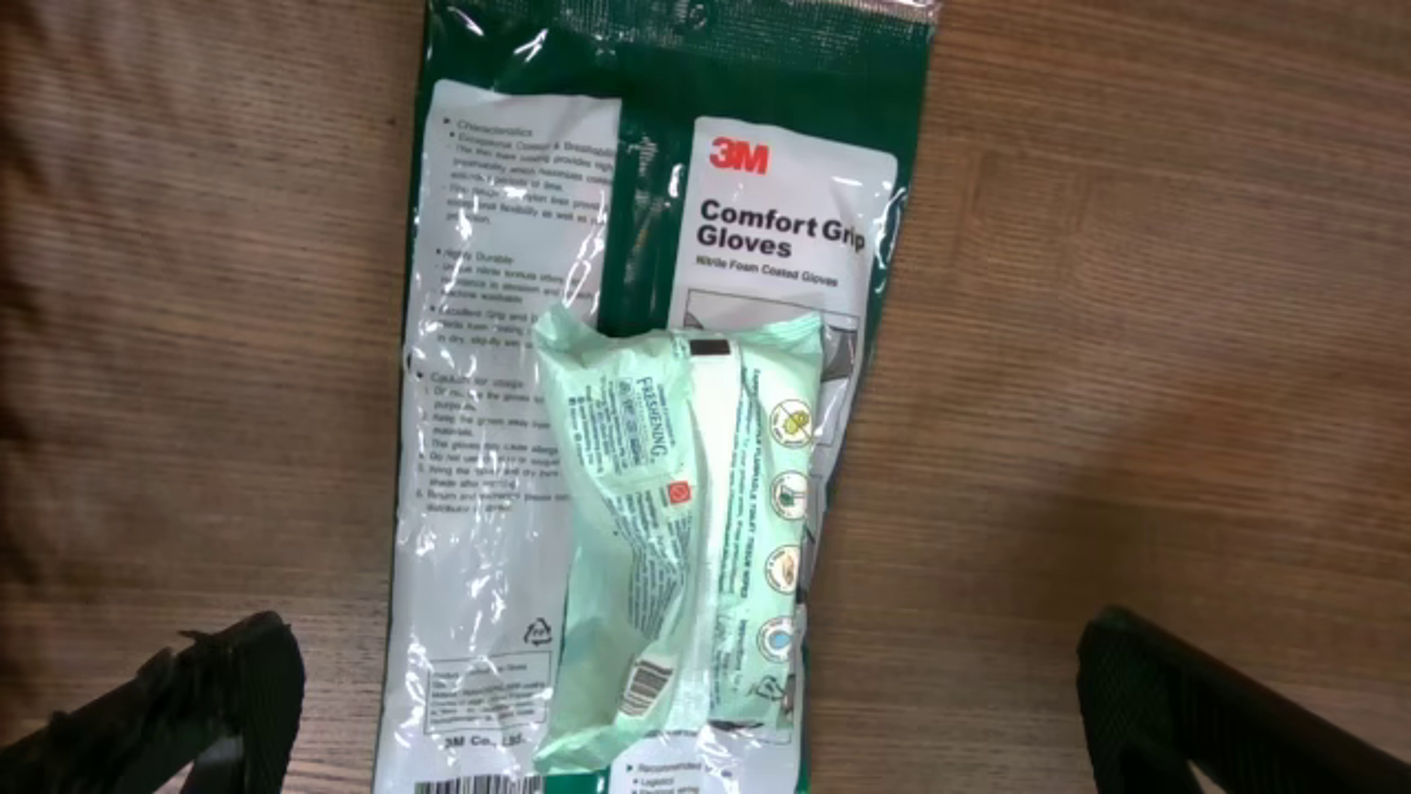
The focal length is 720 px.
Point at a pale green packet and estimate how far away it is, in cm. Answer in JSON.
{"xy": [677, 404], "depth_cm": 18.0}
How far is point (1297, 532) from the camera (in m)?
0.253
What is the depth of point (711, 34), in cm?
19.6
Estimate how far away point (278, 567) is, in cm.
21.2
